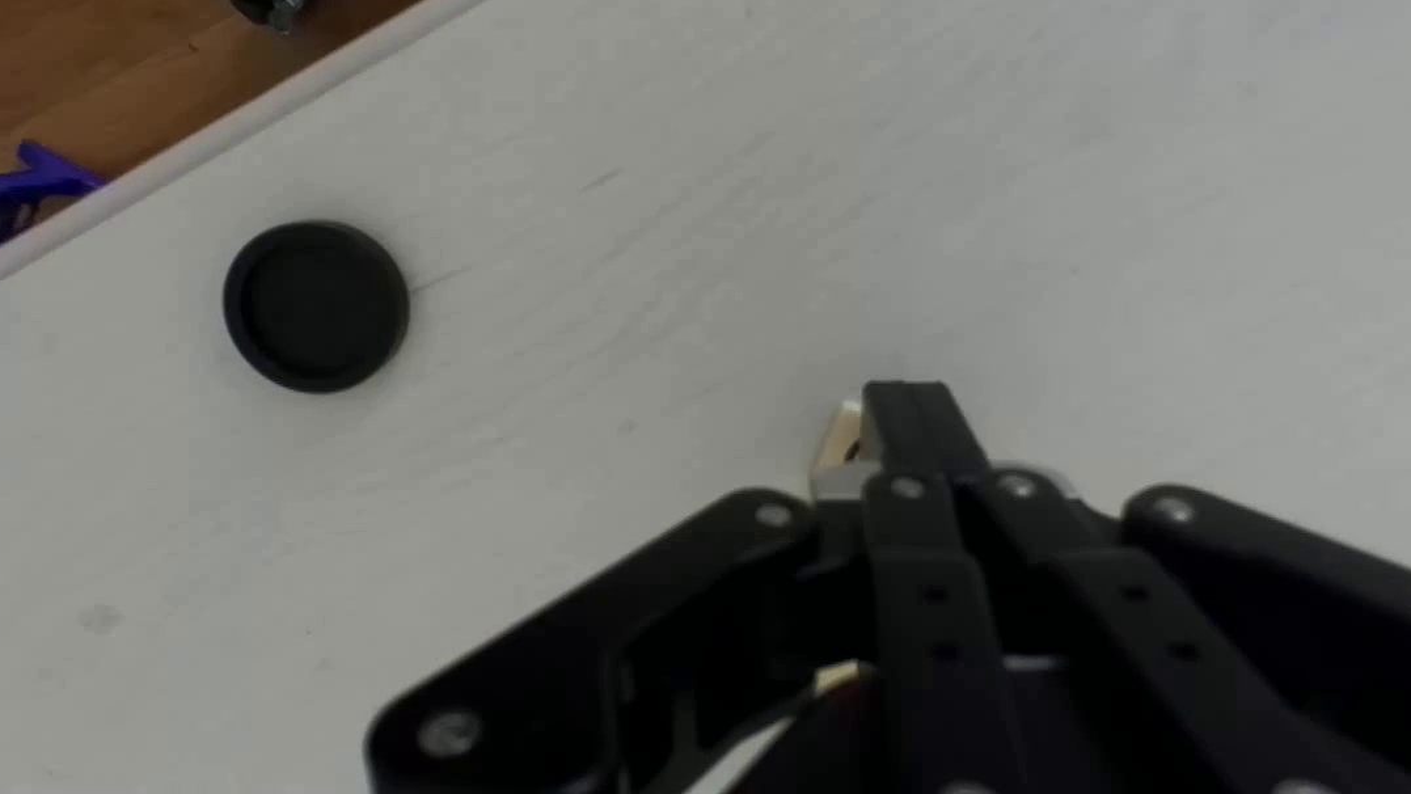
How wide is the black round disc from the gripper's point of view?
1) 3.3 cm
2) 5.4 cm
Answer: 1) 3.3 cm
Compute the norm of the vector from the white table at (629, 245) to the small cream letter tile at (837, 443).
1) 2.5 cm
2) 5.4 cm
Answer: 2) 5.4 cm
